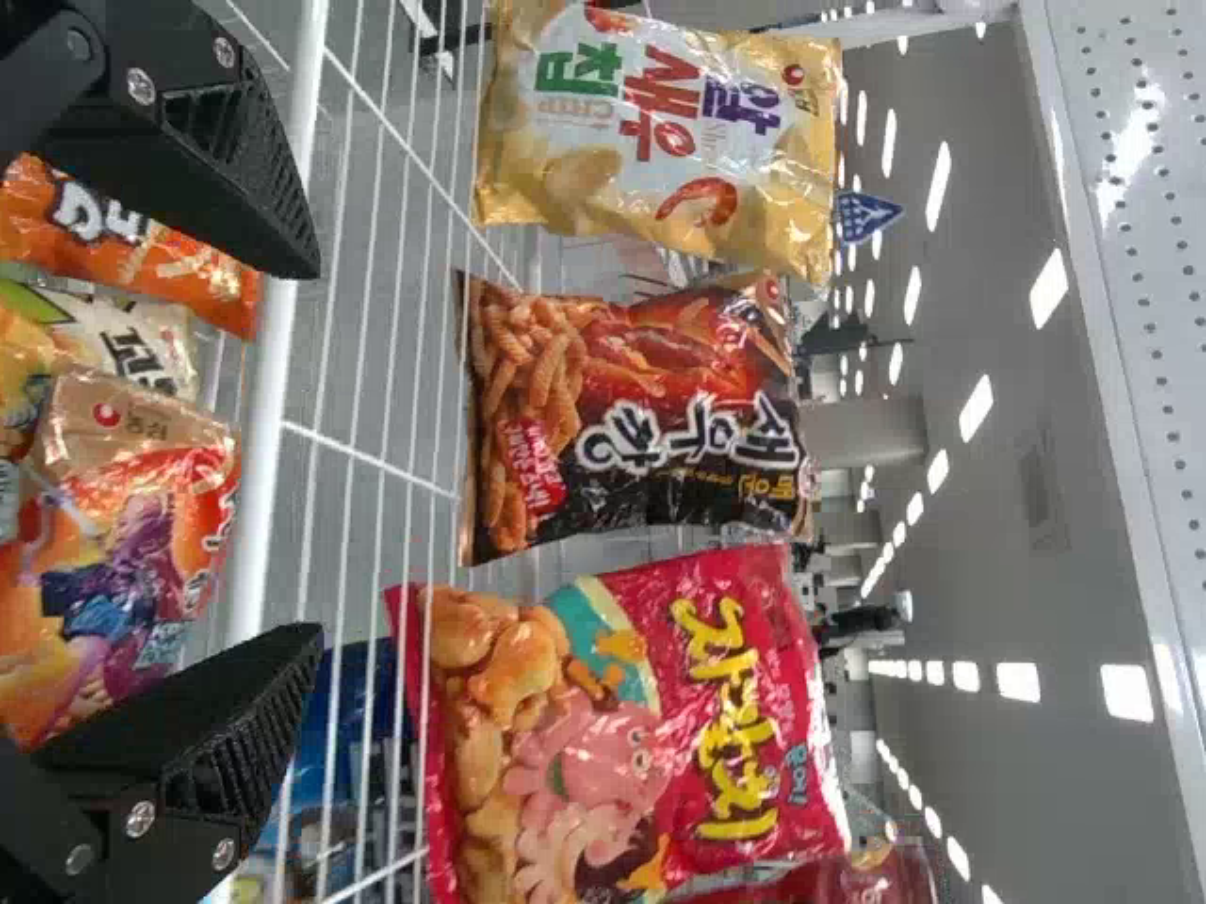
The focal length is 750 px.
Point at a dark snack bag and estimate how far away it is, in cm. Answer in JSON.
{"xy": [647, 413], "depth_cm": 39.6}
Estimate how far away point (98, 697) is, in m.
0.420
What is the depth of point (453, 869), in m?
0.330
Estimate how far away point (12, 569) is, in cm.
36.4
